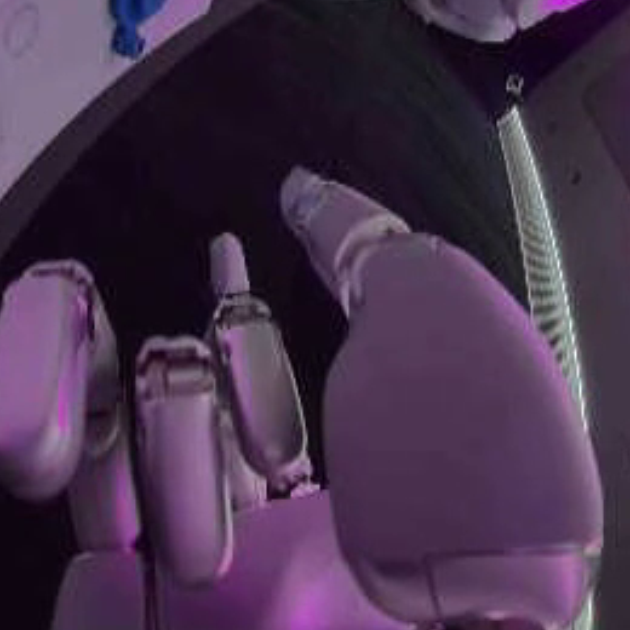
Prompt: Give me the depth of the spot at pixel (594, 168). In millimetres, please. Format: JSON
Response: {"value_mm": 1296}

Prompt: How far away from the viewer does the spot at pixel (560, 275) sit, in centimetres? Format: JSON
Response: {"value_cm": 134.1}

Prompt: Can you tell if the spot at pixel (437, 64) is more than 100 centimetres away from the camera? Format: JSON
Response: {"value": true}

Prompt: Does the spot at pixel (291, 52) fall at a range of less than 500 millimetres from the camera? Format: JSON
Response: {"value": false}

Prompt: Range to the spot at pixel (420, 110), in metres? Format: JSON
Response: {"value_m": 1.406}

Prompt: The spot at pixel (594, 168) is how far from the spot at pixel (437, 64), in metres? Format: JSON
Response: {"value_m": 1.090}

